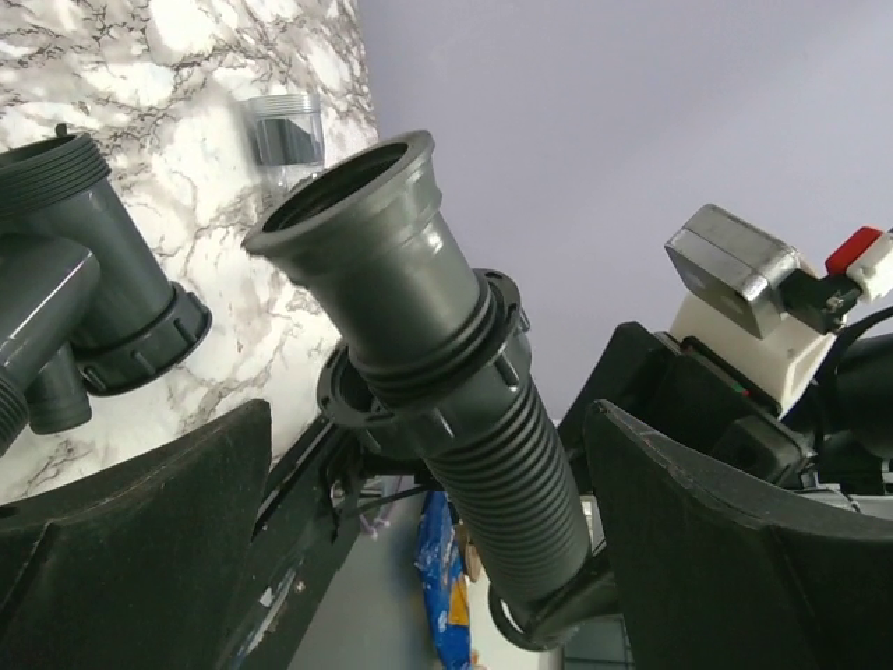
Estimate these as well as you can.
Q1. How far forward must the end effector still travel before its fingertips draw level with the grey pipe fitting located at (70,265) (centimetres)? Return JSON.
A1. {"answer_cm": 8.2}

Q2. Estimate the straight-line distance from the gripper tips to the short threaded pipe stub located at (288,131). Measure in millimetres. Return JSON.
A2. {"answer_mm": 356}

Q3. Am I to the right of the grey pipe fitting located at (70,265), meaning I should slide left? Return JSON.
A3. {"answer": true}

